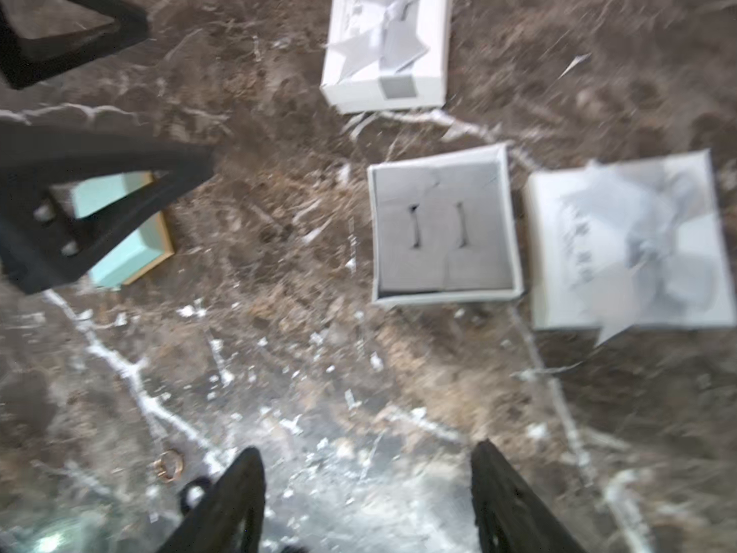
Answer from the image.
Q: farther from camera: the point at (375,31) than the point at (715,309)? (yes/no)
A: yes
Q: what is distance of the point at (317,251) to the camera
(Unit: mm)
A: 226mm
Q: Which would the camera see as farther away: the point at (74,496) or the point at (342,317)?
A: the point at (74,496)
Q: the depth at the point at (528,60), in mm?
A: 206mm
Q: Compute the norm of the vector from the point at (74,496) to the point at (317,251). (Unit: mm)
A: 252mm
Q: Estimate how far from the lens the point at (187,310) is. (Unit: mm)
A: 247mm
